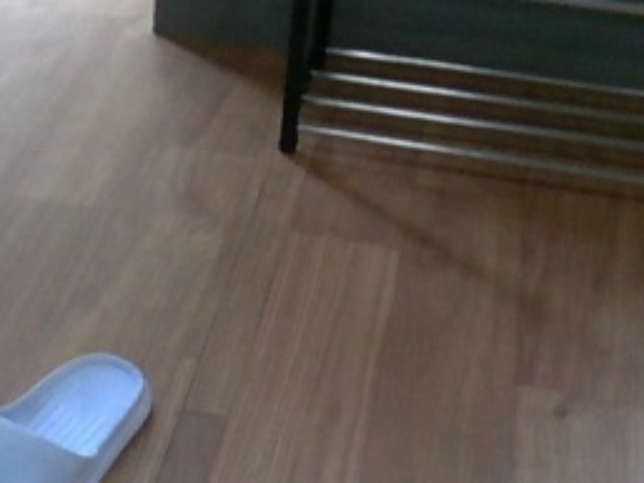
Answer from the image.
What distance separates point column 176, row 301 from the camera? approximately 34.0 inches
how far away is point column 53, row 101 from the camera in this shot approximately 44.1 inches
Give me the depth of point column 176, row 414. approximately 29.9 inches
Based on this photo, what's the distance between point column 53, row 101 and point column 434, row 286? approximately 19.3 inches
